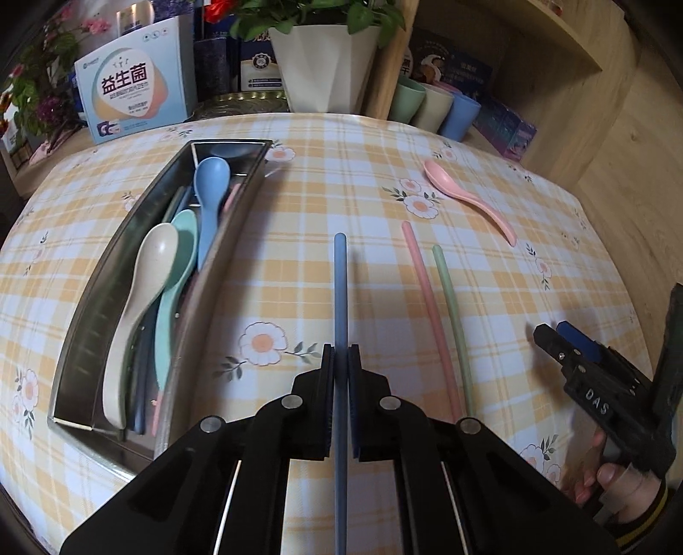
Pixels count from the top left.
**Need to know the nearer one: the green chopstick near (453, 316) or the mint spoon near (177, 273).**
The mint spoon is closer.

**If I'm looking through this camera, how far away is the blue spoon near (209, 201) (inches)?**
It's about 7.9 in away.

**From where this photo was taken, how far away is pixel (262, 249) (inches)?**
Maybe 7.9 in.

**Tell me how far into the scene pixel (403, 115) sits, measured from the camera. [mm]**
The depth is 371 mm.

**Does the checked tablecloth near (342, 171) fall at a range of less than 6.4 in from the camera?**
no

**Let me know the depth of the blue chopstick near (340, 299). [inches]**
Roughly 5.6 in.

